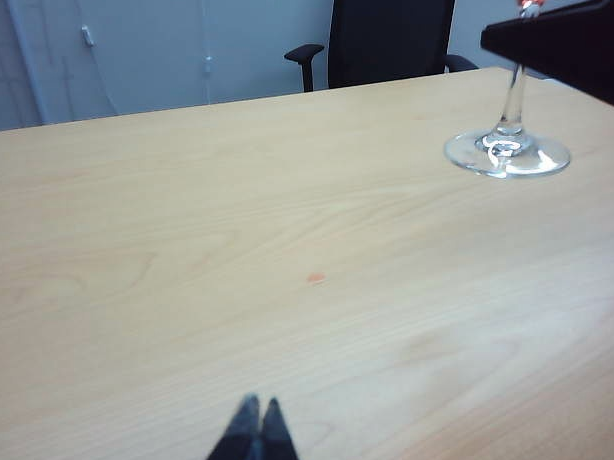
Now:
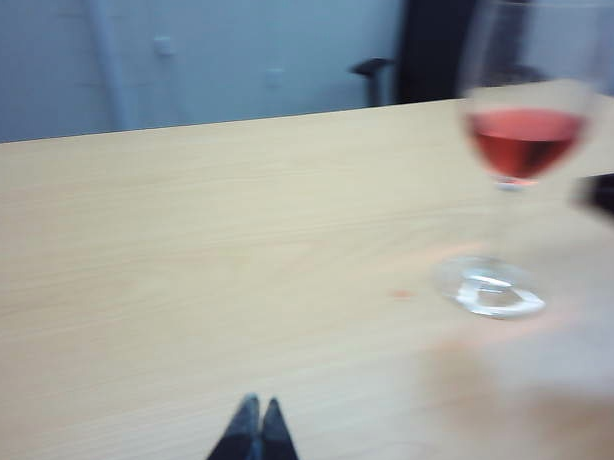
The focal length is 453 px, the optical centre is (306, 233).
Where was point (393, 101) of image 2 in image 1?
[329, 87]
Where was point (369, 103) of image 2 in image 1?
[305, 89]
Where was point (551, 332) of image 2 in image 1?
[464, 301]
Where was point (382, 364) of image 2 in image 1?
[303, 346]
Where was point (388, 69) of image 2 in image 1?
[322, 55]
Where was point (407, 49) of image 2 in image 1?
[339, 34]
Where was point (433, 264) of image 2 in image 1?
[355, 244]
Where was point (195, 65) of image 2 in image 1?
[121, 55]
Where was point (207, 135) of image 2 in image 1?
[128, 126]
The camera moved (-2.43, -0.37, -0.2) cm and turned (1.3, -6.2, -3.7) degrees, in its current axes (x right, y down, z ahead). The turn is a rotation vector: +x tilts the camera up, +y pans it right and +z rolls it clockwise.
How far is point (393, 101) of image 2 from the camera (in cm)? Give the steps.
Same point in image 1: (329, 87)
Lens distortion: small
Corrected for the turn = (329, 87) rotated by (-1.3, 6.2, 3.7) degrees = (387, 100)
Shift in x = 387 - 393 = -6 px, too small to triangulate
Depth by eye ~ 190.4 cm
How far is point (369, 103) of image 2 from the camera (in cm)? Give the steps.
Same point in image 1: (305, 89)
Lens distortion: small
Corrected for the turn = (305, 89) rotated by (-1.3, 6.2, 3.7) degrees = (363, 101)
Shift in x = 363 - 369 = -6 px, too small to triangulate
Depth by eye ~ 176.9 cm
